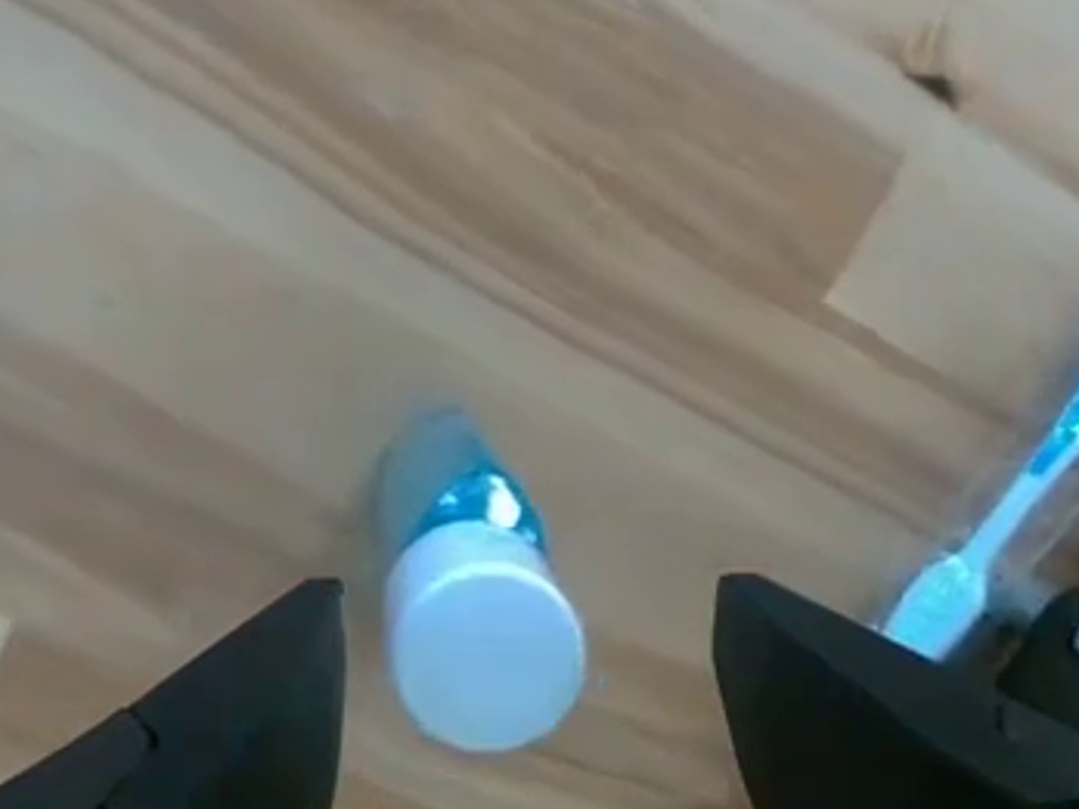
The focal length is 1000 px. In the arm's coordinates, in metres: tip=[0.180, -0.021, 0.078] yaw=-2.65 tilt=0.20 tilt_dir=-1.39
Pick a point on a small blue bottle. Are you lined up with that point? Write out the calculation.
Small blue bottle: at (469, 612)
Going straight down, the gripper lands at: (546, 600)
Gap right in the picture: about -0.009 m
Gap up in the picture: about -0.001 m
Picture right, in the arm's axes = (cos(yaw), sin(yaw)) = (cos(-2.65), sin(-2.65)) = (-0.882, -0.472)
Picture up, in the arm's axes = (-sin(yaw), cos(yaw)) = (0.472, -0.882)
Move = gap right * picture right + gap up * picture up = -0.009 * (-0.882, -0.472) + (-0.001) * (0.472, -0.882) = (0.007, 0.005) m
New position = tip + move = (0.180, -0.021) + (0.007, 0.005) = (0.187, -0.016) m
Length of the move = sqrt(0.007^2 + 0.005^2) = 0.009 m
Lined up (within 0.02 m)? 0.009 < 0.02, so yes
